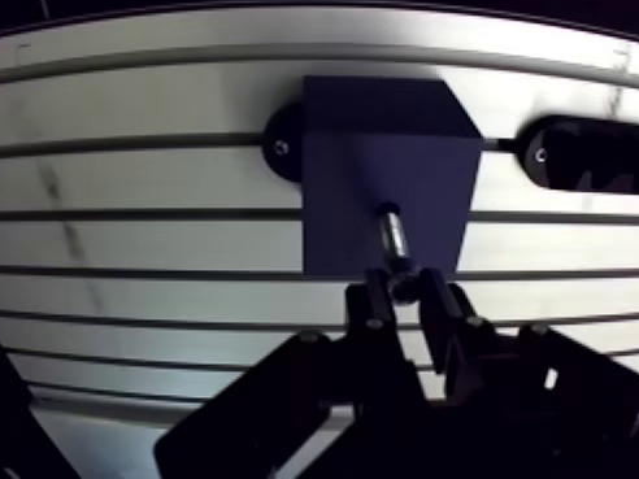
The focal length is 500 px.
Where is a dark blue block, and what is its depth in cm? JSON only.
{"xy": [383, 160], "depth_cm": 19.8}
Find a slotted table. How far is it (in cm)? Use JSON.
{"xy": [91, 238], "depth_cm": 31.3}
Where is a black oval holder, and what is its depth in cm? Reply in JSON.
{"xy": [592, 153], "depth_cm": 24.4}
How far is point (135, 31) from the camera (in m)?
0.23
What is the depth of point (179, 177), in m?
0.28
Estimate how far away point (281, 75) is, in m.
0.25
